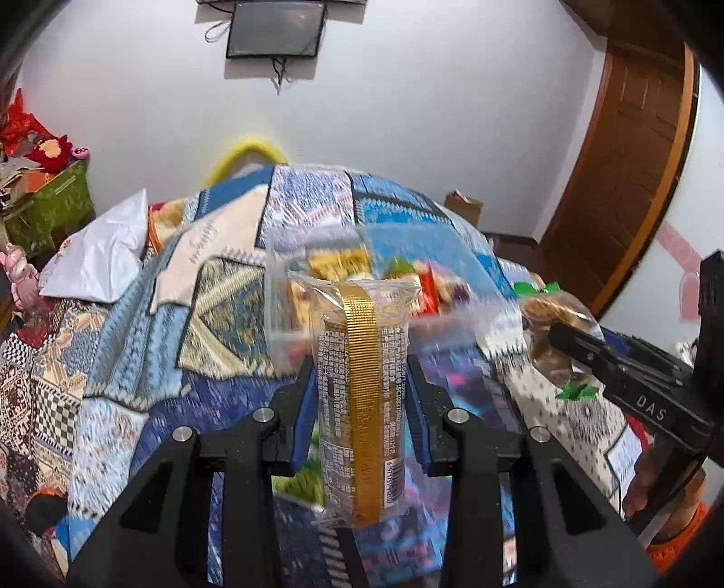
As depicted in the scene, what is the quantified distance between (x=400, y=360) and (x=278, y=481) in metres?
0.152

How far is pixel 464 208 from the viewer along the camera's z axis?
4.225 ft

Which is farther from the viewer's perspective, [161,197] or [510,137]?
[510,137]

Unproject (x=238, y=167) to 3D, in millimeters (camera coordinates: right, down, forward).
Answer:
(-595, -598, 1138)

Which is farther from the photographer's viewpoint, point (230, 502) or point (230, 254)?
point (230, 254)

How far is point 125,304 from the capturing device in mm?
314

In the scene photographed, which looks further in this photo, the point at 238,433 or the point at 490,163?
the point at 490,163

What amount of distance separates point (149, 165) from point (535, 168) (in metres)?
2.341

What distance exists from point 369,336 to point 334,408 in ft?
0.101

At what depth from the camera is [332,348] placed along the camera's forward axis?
3.99 inches

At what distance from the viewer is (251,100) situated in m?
0.952

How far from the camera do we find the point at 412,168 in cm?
139.4

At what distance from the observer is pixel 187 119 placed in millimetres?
903

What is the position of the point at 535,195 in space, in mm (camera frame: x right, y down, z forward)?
(1298, -727, 1710)

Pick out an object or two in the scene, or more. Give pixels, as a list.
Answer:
- tall clear biscuit sleeve (362, 388)

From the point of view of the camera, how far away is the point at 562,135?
136.1 cm

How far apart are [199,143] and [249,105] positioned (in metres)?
0.296

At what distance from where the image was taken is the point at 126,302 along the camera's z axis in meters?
0.316
